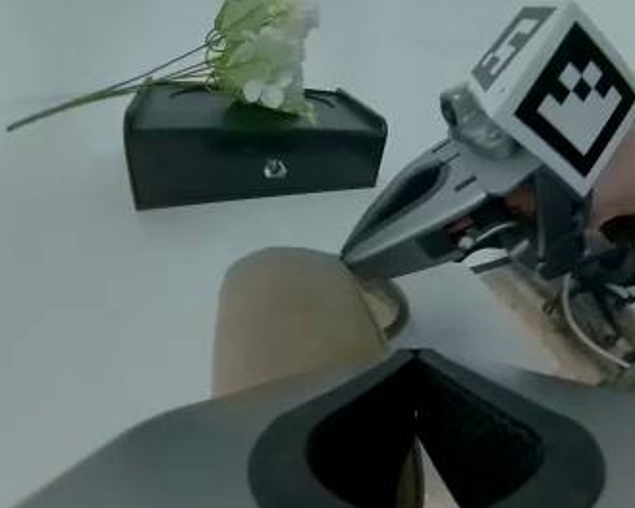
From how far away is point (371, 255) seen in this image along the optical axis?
6.74 inches

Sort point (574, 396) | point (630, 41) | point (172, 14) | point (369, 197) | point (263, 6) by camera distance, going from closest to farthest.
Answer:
point (574, 396)
point (263, 6)
point (369, 197)
point (172, 14)
point (630, 41)

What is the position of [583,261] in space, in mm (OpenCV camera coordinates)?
(173, 11, 141)

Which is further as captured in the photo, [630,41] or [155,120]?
[630,41]

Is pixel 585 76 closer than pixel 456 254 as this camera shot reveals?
Yes

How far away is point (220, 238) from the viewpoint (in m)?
0.25

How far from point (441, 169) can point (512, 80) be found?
0.08 meters

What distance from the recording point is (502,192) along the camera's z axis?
0.11m

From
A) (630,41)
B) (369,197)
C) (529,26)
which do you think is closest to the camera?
(529,26)

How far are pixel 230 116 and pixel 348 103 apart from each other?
0.532 ft

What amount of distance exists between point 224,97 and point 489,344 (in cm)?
34.5

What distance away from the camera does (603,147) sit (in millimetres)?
82

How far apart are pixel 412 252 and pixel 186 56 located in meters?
0.52

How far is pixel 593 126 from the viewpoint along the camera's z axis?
79mm

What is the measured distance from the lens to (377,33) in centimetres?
47.7

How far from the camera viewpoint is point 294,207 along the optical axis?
0.29 metres

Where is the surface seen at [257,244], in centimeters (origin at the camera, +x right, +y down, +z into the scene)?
(-5.0, -0.8, 25.3)

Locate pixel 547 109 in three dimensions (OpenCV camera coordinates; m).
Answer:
(0.088, -0.058, 0.082)

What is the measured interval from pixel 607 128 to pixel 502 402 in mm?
124

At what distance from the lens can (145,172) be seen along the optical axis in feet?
0.78

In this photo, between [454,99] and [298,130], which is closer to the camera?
[454,99]

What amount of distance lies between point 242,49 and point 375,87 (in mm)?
429

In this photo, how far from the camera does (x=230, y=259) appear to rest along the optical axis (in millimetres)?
238
